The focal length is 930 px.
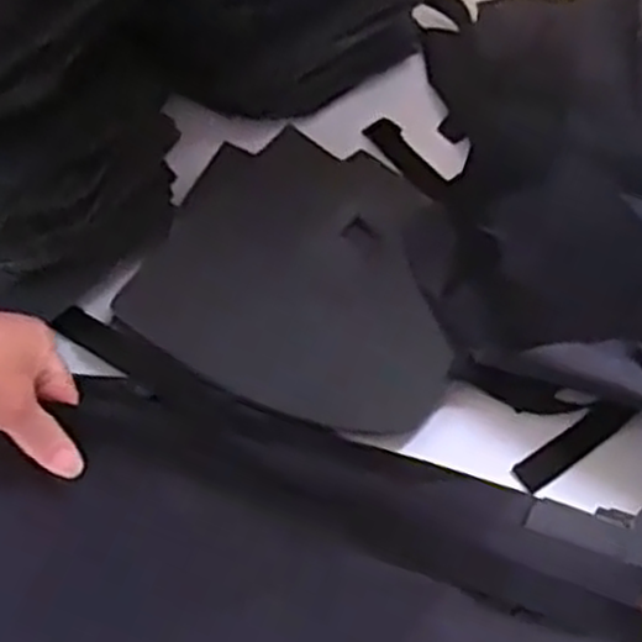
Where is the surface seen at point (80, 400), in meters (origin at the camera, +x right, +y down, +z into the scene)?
(-0.137, 0.048, 0.569)

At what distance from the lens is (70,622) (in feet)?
1.690

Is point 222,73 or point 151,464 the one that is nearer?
point 151,464

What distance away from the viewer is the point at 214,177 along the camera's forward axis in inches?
26.91

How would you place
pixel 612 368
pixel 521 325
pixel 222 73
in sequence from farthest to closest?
pixel 222 73 > pixel 521 325 > pixel 612 368

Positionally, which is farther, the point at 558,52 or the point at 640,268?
the point at 558,52

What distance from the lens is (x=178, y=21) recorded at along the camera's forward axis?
0.615 m

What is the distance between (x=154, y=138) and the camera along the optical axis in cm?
65.4

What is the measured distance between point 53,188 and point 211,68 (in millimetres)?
131

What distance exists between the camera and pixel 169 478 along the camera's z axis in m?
0.533

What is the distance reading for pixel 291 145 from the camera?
695 mm

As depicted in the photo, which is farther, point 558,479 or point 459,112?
point 459,112

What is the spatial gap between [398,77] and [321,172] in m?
0.111

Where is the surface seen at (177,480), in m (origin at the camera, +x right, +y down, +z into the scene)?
(-0.079, 0.090, 0.532)

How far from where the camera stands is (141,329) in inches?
25.17

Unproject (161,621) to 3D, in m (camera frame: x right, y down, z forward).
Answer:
(-0.085, 0.163, 0.508)

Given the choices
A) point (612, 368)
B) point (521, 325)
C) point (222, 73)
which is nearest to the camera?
point (612, 368)

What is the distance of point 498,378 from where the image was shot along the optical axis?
57.8 cm

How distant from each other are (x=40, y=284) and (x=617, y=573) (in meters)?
0.404

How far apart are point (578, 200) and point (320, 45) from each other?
0.741ft

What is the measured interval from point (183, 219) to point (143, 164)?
0.044 meters

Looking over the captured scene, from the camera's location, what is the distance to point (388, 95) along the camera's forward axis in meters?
0.726

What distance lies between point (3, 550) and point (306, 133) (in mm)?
350
